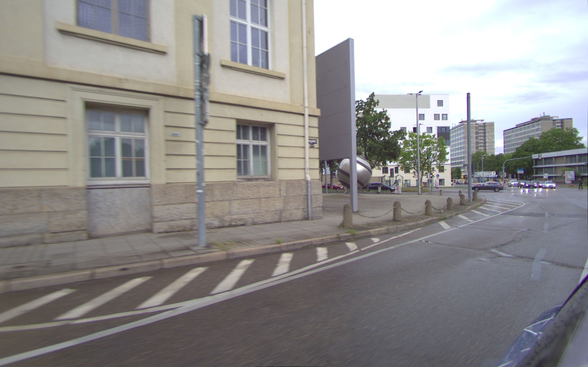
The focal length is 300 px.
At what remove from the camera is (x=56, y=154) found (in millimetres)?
7076

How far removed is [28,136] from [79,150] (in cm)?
97

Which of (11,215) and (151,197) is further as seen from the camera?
(151,197)

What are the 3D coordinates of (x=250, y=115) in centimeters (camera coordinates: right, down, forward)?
(-131, -203, 1000)

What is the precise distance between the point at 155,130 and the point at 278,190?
4288 millimetres

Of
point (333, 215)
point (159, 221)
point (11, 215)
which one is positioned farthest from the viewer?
point (333, 215)

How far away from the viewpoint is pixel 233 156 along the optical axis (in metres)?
9.69

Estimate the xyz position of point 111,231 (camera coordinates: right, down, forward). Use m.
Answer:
(-4.63, 1.30, 7.89)

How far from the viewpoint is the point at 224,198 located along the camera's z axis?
30.8 feet

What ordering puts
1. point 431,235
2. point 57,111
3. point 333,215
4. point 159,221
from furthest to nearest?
point 333,215 > point 431,235 > point 159,221 > point 57,111

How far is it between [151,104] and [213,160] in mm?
2250

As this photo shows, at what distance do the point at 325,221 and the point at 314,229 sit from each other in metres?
1.67

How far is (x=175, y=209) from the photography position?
8515 mm

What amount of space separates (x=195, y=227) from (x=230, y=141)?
2744mm

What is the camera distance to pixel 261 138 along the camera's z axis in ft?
35.6

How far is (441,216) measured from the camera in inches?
506

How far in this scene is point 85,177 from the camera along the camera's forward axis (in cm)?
767

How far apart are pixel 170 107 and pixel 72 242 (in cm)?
404

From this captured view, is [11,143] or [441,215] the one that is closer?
[11,143]

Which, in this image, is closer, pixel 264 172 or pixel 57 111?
pixel 57 111

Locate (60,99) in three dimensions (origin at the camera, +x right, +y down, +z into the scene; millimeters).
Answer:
(-5383, -1809, 7121)

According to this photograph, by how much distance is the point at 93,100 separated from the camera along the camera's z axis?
7516mm

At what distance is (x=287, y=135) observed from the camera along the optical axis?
10.9m
